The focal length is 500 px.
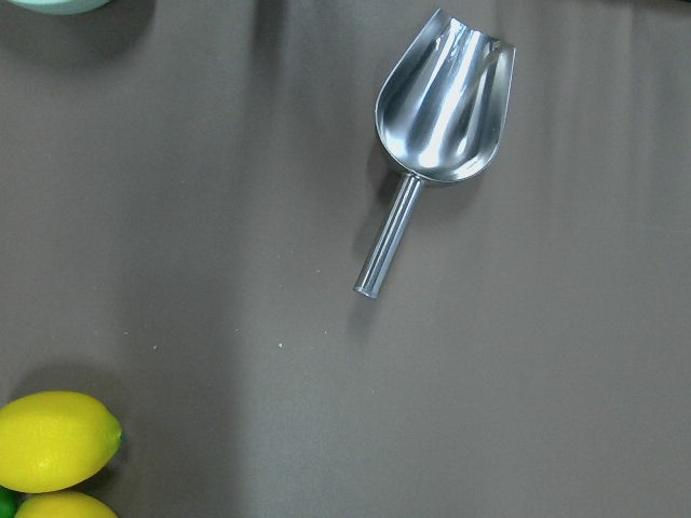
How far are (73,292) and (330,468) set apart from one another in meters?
0.245

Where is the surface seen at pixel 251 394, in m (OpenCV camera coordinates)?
(-0.076, 0.109, 0.396)

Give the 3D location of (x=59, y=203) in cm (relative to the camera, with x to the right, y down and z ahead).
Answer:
(-22.1, -4.2, 38.5)

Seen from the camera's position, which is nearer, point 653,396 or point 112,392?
point 112,392

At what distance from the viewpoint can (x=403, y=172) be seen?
366mm

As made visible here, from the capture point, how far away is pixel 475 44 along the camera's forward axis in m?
0.401

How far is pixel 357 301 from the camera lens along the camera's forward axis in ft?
1.323

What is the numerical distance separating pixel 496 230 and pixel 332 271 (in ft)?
0.458

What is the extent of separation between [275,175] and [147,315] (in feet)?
0.489

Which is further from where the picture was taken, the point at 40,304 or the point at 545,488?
the point at 545,488

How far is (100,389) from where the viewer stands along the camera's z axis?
387 millimetres

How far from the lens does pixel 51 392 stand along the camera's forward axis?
358 mm

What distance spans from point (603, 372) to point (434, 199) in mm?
205

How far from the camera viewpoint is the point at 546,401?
16.39 inches

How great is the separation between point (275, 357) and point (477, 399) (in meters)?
0.169

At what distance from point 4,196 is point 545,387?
457 mm

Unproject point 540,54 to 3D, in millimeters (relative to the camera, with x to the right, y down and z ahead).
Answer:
(161, -169, 415)

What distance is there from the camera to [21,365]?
38.2 cm

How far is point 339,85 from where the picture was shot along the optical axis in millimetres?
402

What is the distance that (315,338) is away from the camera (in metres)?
0.401

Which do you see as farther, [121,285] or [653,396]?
[653,396]
